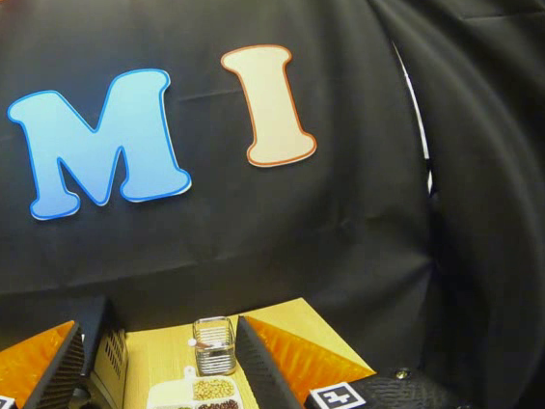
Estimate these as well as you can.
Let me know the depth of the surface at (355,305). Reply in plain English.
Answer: The estimated depth of the surface at (355,305) from the camera is 78.0cm.
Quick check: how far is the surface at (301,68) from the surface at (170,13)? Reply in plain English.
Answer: A straight line from the surface at (301,68) to the surface at (170,13) would be 32.0cm long.
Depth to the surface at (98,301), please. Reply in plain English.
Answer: The range from the camera to the surface at (98,301) is 45.7cm.
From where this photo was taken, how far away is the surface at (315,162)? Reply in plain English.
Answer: In this image, the depth of the surface at (315,162) is roughly 69.3cm.
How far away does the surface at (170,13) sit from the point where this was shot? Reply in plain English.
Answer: The depth of the surface at (170,13) is 52.5cm.
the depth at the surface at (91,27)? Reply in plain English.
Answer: The z-distance from the camera to the surface at (91,27) is 46.1cm.
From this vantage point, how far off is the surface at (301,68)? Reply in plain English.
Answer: In camera coordinates, the surface at (301,68) has a depth of 65.3cm.
